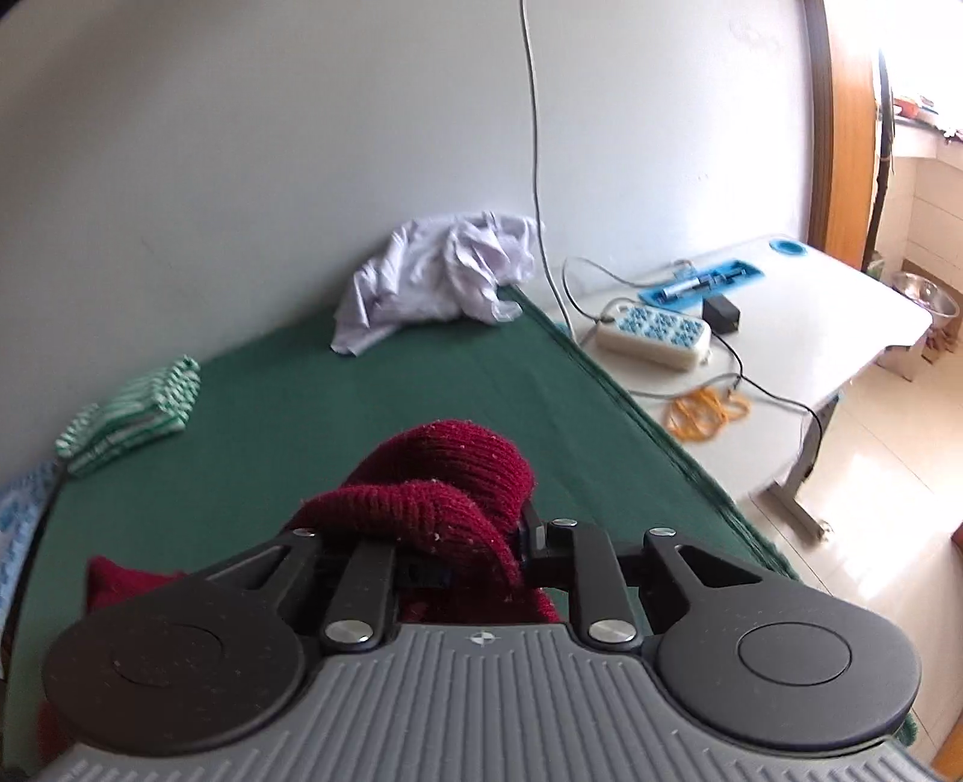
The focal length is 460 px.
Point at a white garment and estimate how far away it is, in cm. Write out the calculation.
Location: (439, 267)
Opposite edges: (342, 297), (532, 254)
Size in pixels = sqrt((532 - 342)^2 + (297 - 254)^2) = 195 px
True size: about 27.3 cm
Distance from the camera = focal length * true size / size in pixels = 460 * 27.3 / 195 = 64.4 cm
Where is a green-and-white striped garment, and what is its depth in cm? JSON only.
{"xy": [151, 405], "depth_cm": 47.5}
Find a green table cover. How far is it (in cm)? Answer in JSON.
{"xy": [286, 416], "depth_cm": 47.0}
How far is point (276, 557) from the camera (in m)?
0.077
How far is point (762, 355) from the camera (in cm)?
57.5
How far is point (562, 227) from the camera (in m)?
0.735
